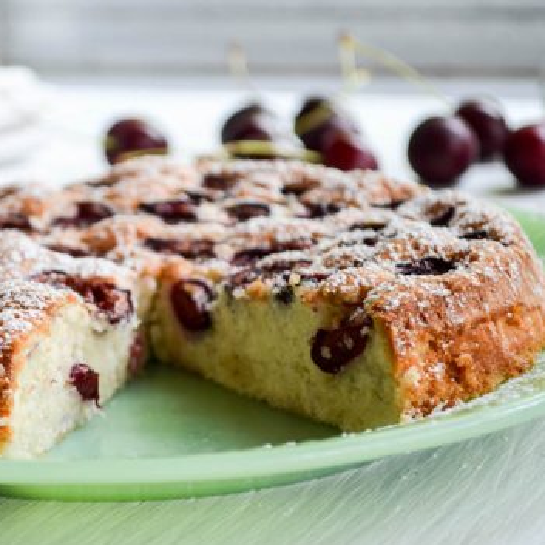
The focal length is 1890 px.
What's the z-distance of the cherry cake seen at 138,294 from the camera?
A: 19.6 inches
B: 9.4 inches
A
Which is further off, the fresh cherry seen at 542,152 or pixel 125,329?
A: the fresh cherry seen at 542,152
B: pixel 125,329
A
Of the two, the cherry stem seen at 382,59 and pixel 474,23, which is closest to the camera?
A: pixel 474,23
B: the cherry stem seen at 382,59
B
